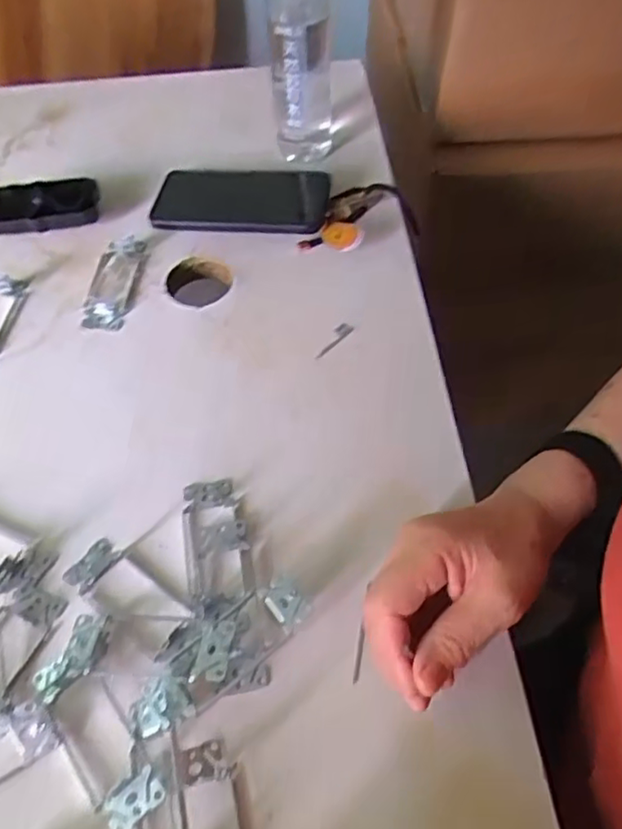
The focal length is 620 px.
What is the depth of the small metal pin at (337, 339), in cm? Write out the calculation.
Endpoints: (315, 358), (352, 325)
Actual size ≈ 4.0 cm
Size in the image = √((352 - 315)² + (358 - 325)²) = 50 px
Depth = focal length · actual size / size in the image = 620 · 4.0 / 50 = 49.6 cm
